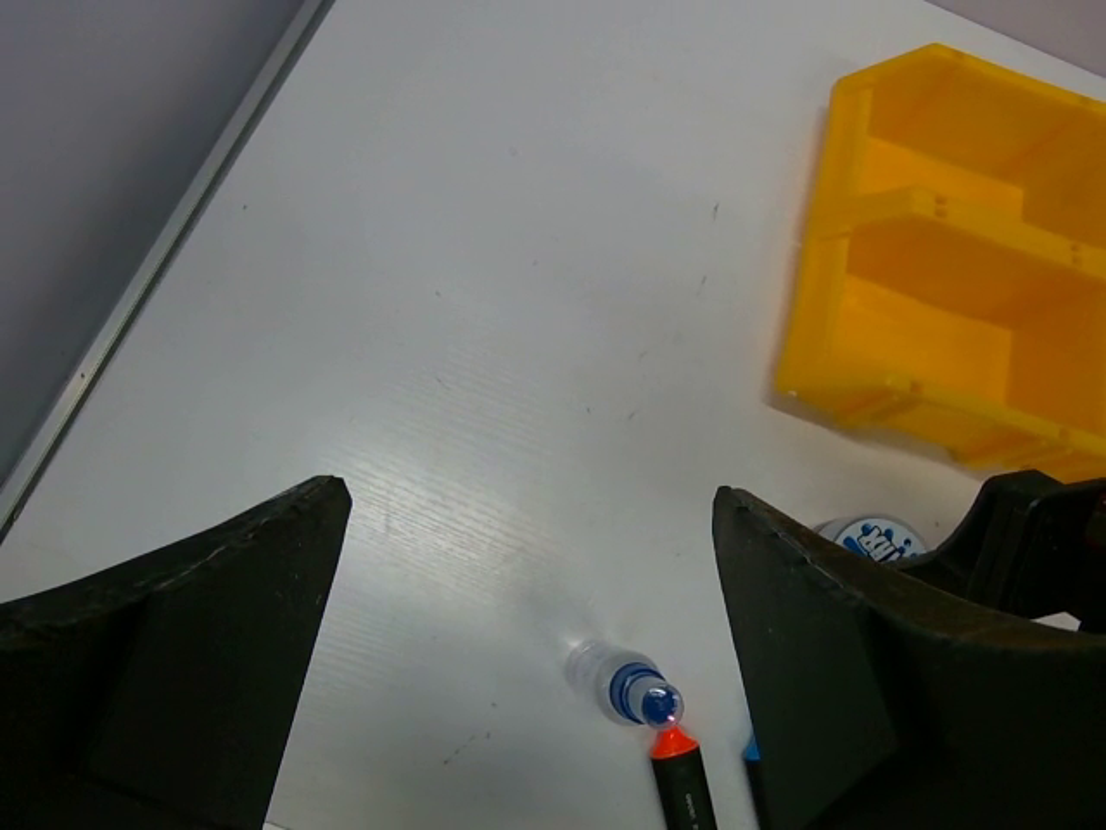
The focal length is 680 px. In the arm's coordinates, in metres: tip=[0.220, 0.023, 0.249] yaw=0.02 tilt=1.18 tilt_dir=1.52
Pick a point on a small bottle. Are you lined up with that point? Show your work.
Small bottle: pixel (619, 678)
Spot straight below the gripper: (476, 574)
Offset right in the image ≈ 0.055 m
Offset up in the image ≈ -0.047 m
Image right, in the arm's axes = (cos(yaw), sin(yaw)) = (cos(0.02), sin(0.02)) = (1.000, 0.020)
Image up, in the arm's axes = (-sin(yaw), cos(yaw)) = (-0.020, 1.000)
Move = offset right * image right + offset up * image up = 0.055 * (1.000, 0.020) + (-0.047) * (-0.020, 1.000) = (0.056, -0.046) m
Target = tip + move = (0.220, 0.023) + (0.056, -0.046) = (0.276, -0.023) m
Distance to move = sqrt(0.056^2 + (-0.046)^2) = 0.072 m
Lined up (within 0.02 m)? 0.072 >= 0.02, so no
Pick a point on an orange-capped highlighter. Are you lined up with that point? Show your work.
Orange-capped highlighter: pixel (678, 759)
Spot straight below the gripper: (476, 574)
Offset right in the image ≈ 0.108 m
Offset up in the image ≈ -0.095 m
Image right, in the arm's axes = (cos(yaw), sin(yaw)) = (cos(0.02), sin(0.02)) = (1.000, 0.020)
Image up, in the arm's axes = (-sin(yaw), cos(yaw)) = (-0.020, 1.000)
Move = offset right * image right + offset up * image up = 0.108 * (1.000, 0.020) + (-0.095) * (-0.020, 1.000) = (0.110, -0.093) m
Target = tip + move = (0.220, 0.023) + (0.110, -0.093) = (0.330, -0.070) m
Distance to move = sqrt(0.110^2 + (-0.093)^2) = 0.144 m
Lined up (within 0.02 m)? 0.144 >= 0.02, so no
